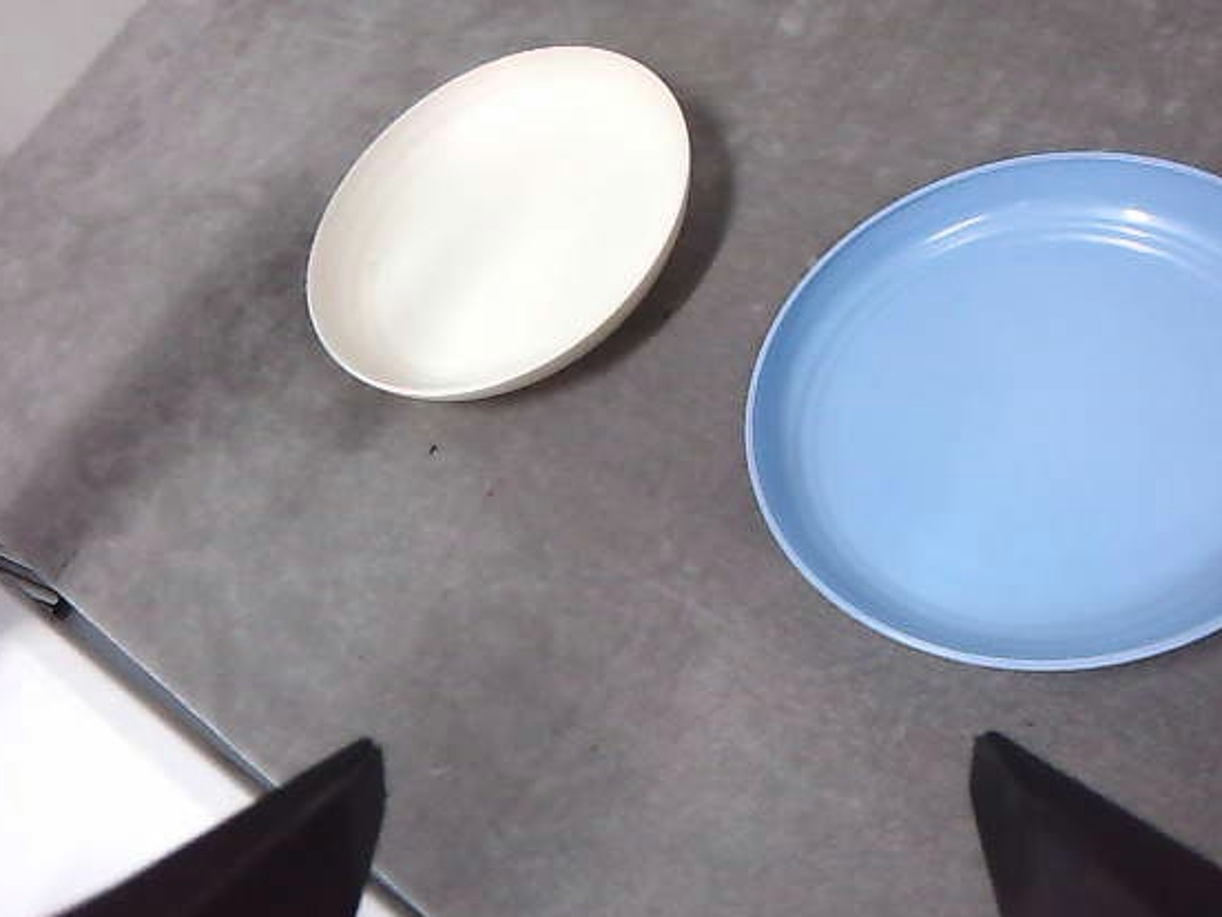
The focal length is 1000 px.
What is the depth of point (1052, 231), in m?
0.381
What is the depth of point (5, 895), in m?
0.428
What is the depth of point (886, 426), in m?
0.374
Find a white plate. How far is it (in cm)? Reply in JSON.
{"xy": [501, 218], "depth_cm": 49.9}
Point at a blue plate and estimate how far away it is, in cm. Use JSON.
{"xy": [1059, 404], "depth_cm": 35.5}
